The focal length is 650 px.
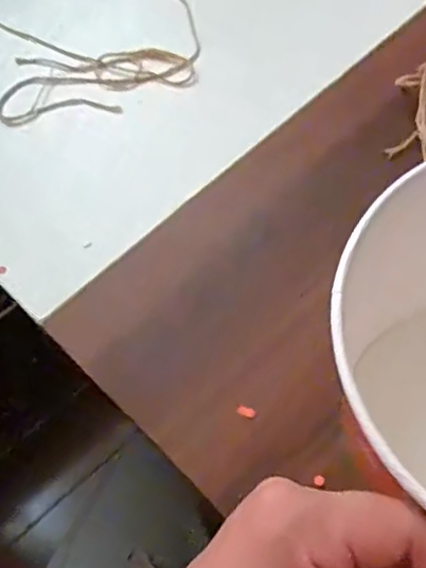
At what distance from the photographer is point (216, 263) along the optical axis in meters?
0.38

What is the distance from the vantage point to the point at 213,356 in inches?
14.34

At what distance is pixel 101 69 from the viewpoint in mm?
476

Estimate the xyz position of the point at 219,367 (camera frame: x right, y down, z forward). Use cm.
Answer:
(0.4, 4.6, 36.1)

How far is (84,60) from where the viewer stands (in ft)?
1.58

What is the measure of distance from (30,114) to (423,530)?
38.0cm

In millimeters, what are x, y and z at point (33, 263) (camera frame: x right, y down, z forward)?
(-108, -12, 400)

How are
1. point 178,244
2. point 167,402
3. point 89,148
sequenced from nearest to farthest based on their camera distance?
point 167,402 < point 178,244 < point 89,148

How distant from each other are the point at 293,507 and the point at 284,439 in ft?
0.48

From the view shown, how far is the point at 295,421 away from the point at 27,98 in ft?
0.97

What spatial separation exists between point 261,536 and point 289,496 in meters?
0.01

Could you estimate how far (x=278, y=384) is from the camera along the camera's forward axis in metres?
0.35

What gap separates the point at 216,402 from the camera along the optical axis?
35.3 cm

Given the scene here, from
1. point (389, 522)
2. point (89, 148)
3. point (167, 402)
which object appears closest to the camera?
point (389, 522)

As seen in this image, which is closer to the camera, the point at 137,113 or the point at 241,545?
the point at 241,545

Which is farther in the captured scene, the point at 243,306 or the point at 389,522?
the point at 243,306

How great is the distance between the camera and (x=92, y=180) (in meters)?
0.43

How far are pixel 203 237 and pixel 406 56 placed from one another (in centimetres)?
20.6

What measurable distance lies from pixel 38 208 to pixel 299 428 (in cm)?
21.3

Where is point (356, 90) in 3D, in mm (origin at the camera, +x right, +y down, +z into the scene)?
(98, -132, 438)

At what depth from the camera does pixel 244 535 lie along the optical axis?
0.657ft

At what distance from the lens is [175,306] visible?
14.91 inches

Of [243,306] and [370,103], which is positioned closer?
[243,306]
